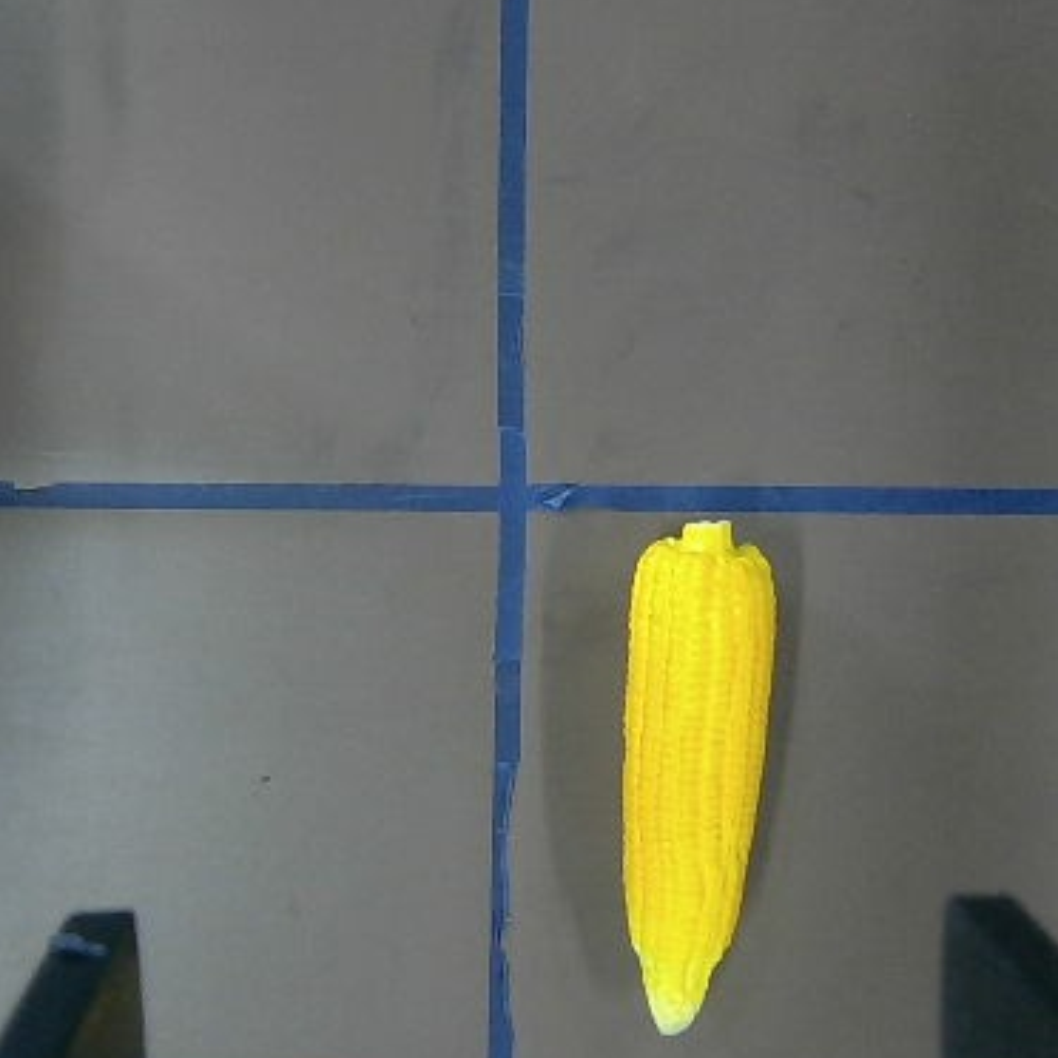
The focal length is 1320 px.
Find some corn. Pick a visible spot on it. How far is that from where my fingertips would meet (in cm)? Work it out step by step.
Where the fingertips would meet: pixel (533, 935), depth ≈ 16.0 cm
Corn: pixel (701, 772), depth ≈ 45.9 cm
Forward = object depth - fingertip depth = 45.9 - 16.0 = 29.9 cm
Right of the fingertips ≈ 8.1 cm
Down from the fingertips ≈ 5.1 cm
Straight-line distance = √(forward² + right² + down²) = √(29.9² + 8.1² + 5.1²) = 31.4 cm
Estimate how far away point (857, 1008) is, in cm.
50.6
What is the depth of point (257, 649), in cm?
50.5
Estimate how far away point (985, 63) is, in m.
0.486
